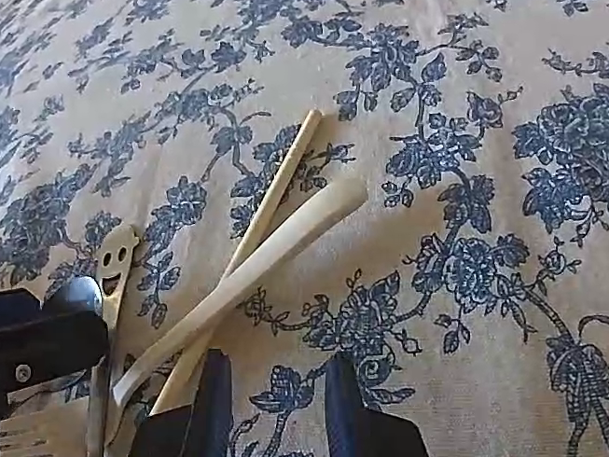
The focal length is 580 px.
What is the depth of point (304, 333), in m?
0.17
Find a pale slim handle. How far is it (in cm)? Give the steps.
Location: (339, 200)
Endpoints: (114, 390), (360, 180)
Size in the image = √((360 − 114)² + (390 − 180)²) = 323 px
Real size ≈ 10.9 cm
Distance from the camera = focal length × real size / size in the image = 580 × 10.9 / 323 = 19.6 cm
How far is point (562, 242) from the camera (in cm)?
16.0
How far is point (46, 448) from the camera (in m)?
0.17
